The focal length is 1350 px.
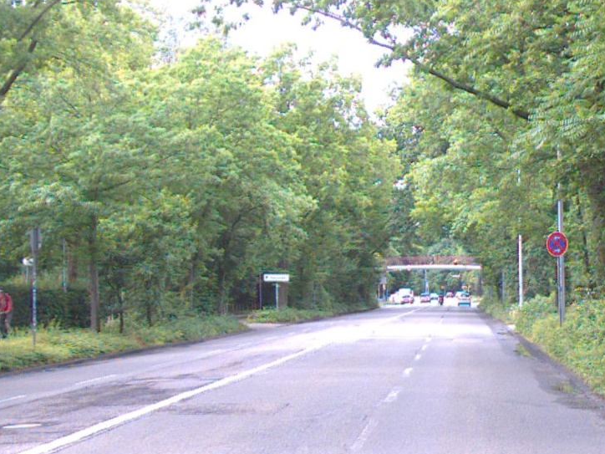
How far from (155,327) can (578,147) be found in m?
23.4

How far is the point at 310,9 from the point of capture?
3816cm

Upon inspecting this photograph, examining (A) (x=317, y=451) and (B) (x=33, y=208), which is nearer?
(A) (x=317, y=451)

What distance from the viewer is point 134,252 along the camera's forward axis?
47.0 m

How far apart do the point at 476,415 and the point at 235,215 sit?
47.1 meters

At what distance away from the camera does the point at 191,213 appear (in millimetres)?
57995

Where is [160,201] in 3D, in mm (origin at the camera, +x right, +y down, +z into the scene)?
(-4787, -801, 47323)

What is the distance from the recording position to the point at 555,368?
26.9 metres

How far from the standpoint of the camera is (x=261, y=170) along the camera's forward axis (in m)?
57.2

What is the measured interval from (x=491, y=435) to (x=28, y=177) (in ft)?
103

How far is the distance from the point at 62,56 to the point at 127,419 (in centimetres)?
1704

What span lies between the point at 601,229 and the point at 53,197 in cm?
1622

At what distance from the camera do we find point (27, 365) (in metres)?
33.1

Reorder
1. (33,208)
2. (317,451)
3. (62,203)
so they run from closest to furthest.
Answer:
(317,451), (62,203), (33,208)

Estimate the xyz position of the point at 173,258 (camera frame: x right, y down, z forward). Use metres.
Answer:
(-4.54, 1.09, 49.14)

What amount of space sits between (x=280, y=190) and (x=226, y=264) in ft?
20.7

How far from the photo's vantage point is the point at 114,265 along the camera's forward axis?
1804 inches

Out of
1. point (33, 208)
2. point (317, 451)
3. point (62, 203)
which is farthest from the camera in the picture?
point (33, 208)

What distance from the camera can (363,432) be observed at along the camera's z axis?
48.7 feet

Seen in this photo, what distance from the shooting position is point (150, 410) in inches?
708

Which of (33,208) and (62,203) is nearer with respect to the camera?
(62,203)

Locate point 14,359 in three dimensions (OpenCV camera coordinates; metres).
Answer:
(-6.52, 2.91, 32.00)
